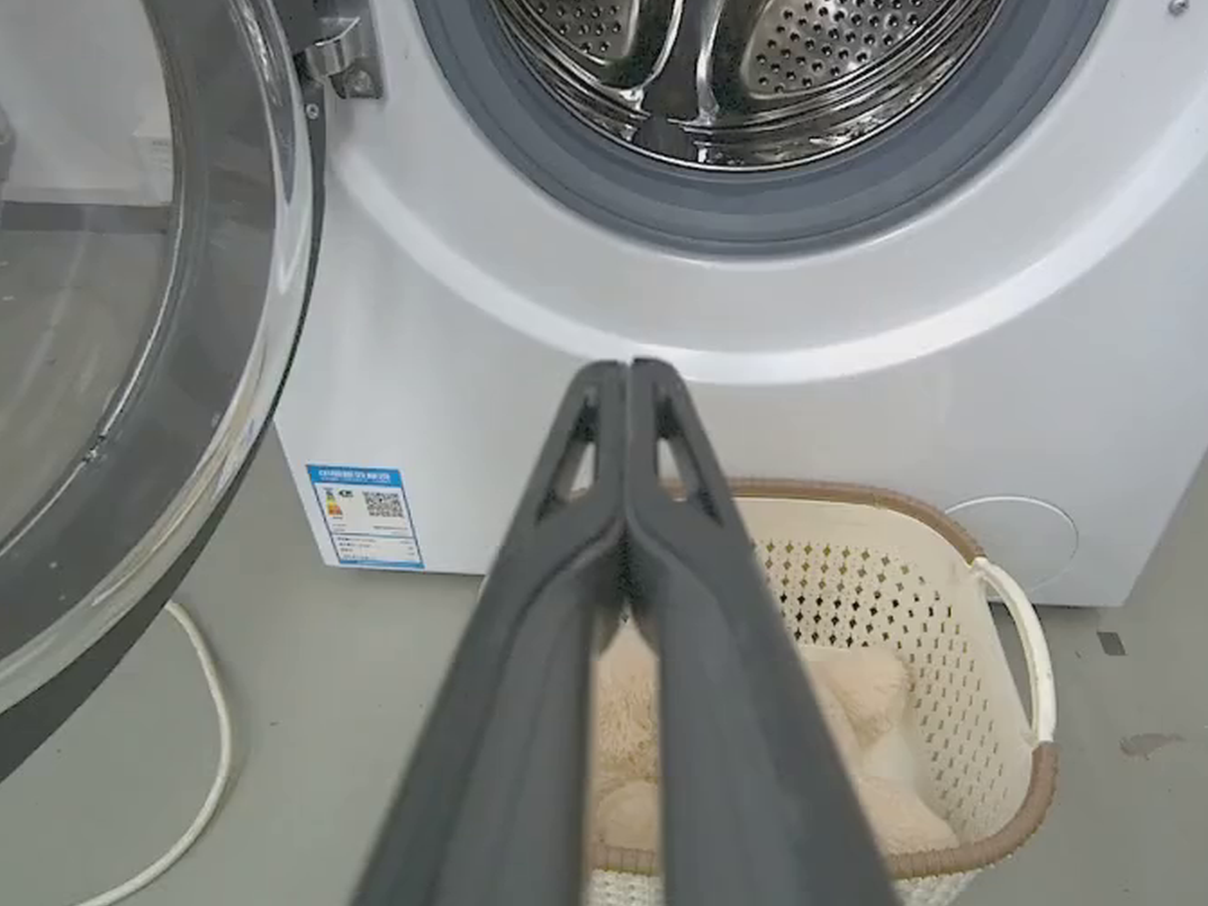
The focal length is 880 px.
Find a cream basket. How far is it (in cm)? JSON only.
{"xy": [884, 577], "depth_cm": 59.4}
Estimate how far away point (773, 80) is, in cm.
46.8
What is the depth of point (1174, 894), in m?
0.520
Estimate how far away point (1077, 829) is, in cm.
55.2
